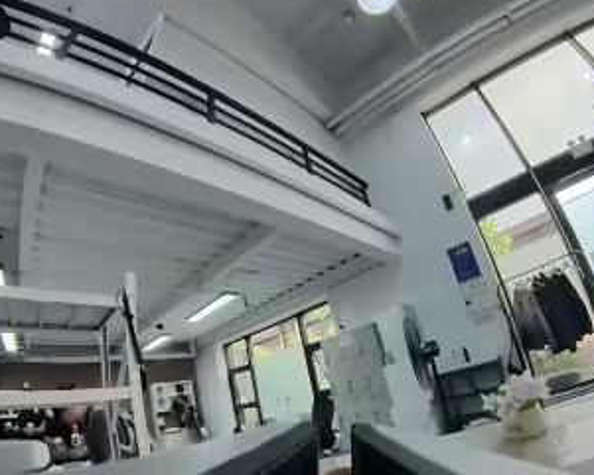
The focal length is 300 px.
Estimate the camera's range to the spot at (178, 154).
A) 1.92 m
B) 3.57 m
A
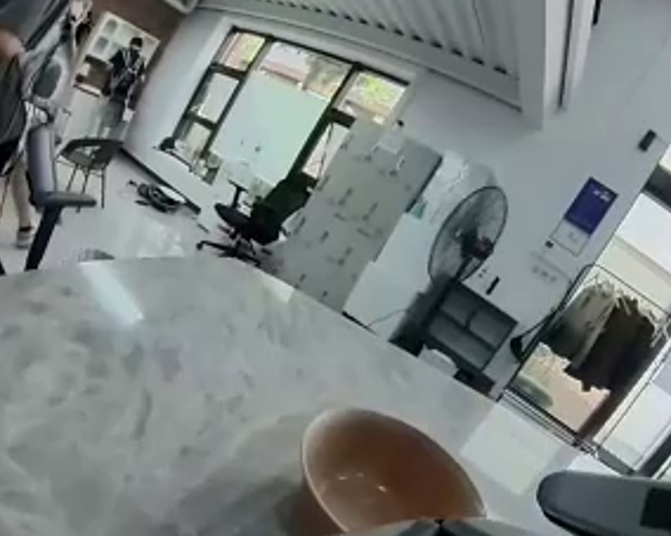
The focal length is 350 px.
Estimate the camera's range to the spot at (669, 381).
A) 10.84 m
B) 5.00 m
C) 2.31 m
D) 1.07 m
C
